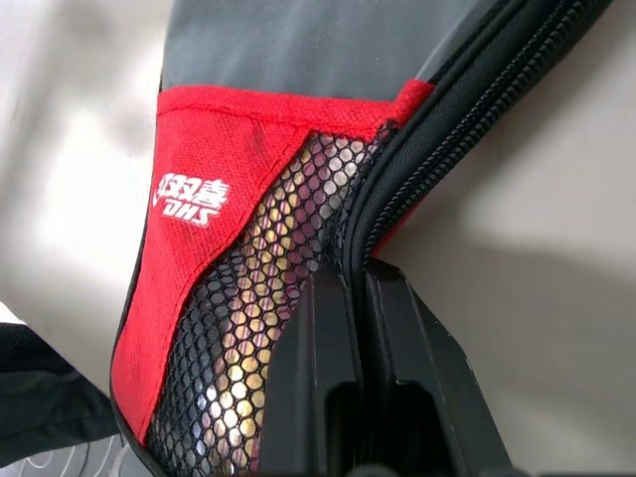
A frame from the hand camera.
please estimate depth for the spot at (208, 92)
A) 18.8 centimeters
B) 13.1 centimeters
B
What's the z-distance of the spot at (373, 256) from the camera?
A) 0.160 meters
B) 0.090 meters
B
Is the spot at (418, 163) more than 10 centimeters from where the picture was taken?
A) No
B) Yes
A
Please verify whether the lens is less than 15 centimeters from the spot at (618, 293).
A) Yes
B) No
A
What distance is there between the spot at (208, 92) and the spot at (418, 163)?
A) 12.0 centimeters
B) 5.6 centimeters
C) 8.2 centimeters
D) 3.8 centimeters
C
